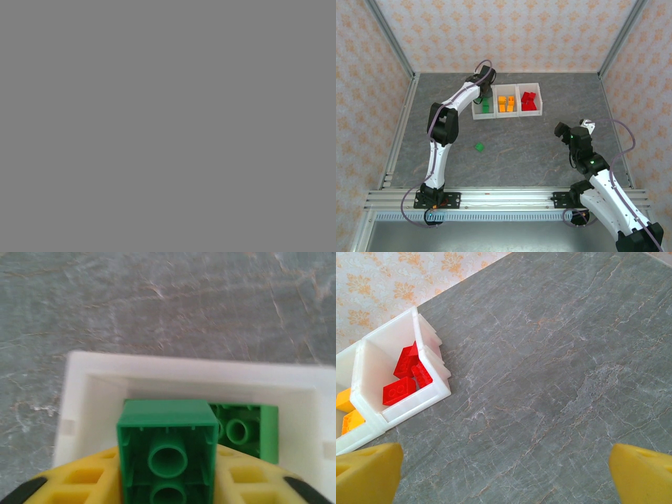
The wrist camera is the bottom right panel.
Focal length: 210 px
The bin at (435, 389): how far in front of the fingers, along the direction the hand points?
19.3 cm
left or right of the jaws: the bin at (435, 389)
left
Where does the red legos at (404, 380) sit laterally compared with the fingertips?
left: 16.4 cm
How far ahead of your fingertips is the red legos at (404, 380), counting only the way the gripper faces?
22.3 cm
